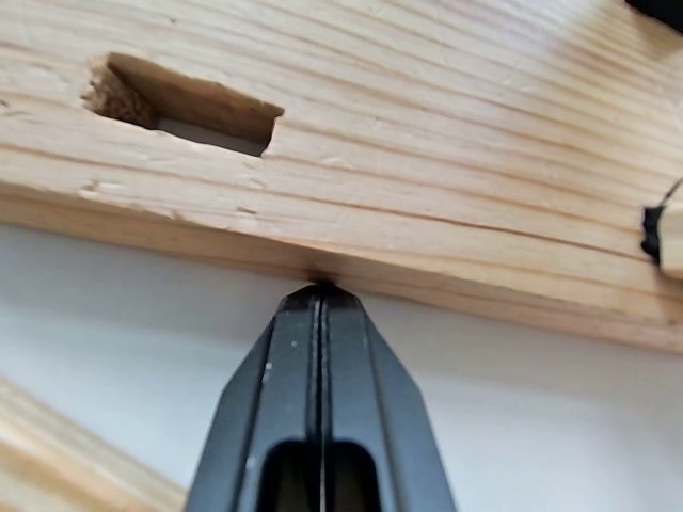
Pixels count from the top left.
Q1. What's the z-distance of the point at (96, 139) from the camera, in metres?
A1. It's 0.072 metres away.

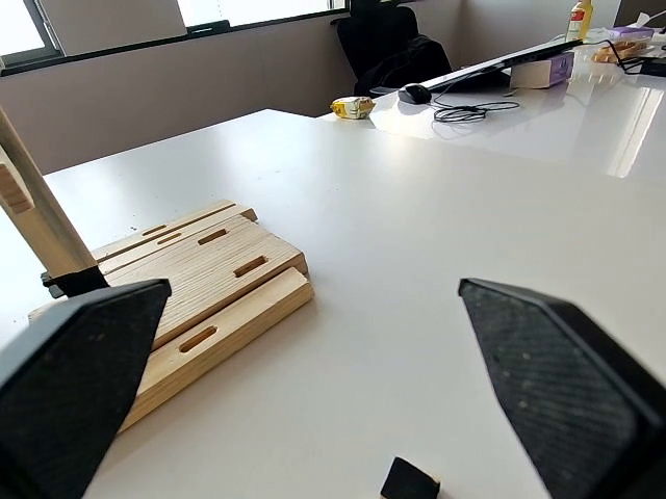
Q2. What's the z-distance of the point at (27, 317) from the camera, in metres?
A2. It's 0.327 metres away.

